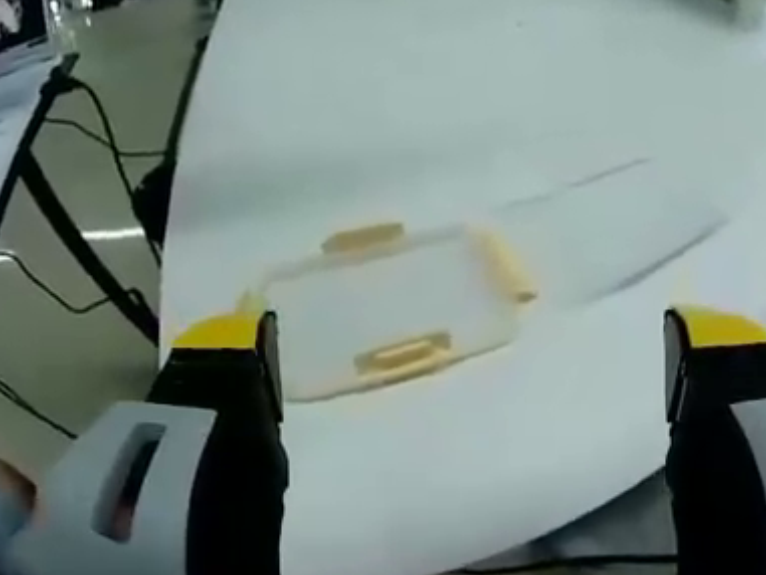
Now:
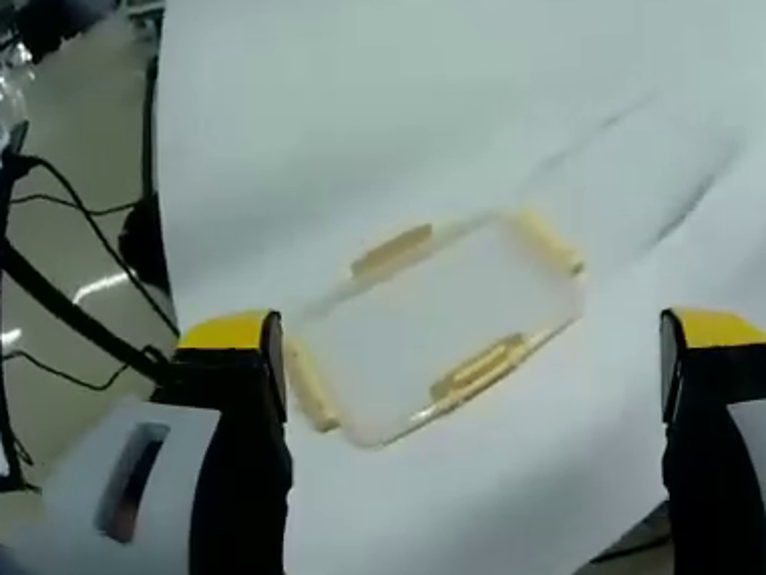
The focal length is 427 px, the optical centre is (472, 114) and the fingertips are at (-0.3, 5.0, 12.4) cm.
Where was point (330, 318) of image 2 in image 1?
[295, 282]
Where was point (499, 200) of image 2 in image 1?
[473, 217]
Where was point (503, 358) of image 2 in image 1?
[426, 355]
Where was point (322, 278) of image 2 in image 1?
[297, 249]
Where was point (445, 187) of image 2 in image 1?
[428, 198]
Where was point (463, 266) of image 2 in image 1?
[423, 268]
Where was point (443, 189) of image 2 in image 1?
[425, 200]
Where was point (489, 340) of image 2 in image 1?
[418, 333]
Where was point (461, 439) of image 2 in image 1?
[371, 417]
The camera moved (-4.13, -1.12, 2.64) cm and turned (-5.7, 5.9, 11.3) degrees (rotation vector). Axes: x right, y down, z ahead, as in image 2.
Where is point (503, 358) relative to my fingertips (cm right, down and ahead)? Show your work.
Same point in image 1: (426, 355)
Lens distortion: large, but it mostly cancels out here
Corrected for the turn = (426, 355) rotated by (5.7, -5.9, -11.3) degrees = (427, 312)
Parallax in x = 427 - 503 = -76 px
Pixels from centre = 427 - 472 = -45 px
Depth = (focal length * move right - pixels from centre * move ahead) / parallax = (427 * (-4.13) - (-45) * 2.64) / (-76) = (-1763.51 - (-118.8)) / (-76) = -1644.71 / (-76) = 21.6 cm
Right of the camera ~ 1.8 cm
Down from the camera ~ 14.0 cm
Offset = (right, down, depth) - fingertips = (1.8, 14.0, 21.6) - (-0.3, 5.0, 12.4) = (2.1, 9.0, 9.2) cm
Is that point where the fingertips would close? no
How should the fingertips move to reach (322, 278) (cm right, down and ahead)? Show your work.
Same point in image 1: (297, 249)
Lens distortion: large, but it mostly cancels out here
Corrected for the turn = (297, 249) rotated by (5.7, -5.9, -11.3) degrees = (277, 245)
Parallax in x = 277 - 322 = -45 px
Pixels from centre = 277 - 472 = -195 px
Depth = (focal length * move right - pixels from centre * move ahead) / parallax = (427 * (-4.13) - (-195) * 2.64) / (-45) = (-1763.51 - (-514.8)) / (-45) = -1248.71 / (-45) = 27.7 cm
Right of the camera ~ -10.7 cm
Down from the camera ~ 11.7 cm
Offset = (right, down, depth) - fingertips = (-10.7, 11.7, 27.7) - (-0.3, 5.0, 12.4) = (-10.4, 6.7, 15.3) cm
Is that point where the fingertips would close? no
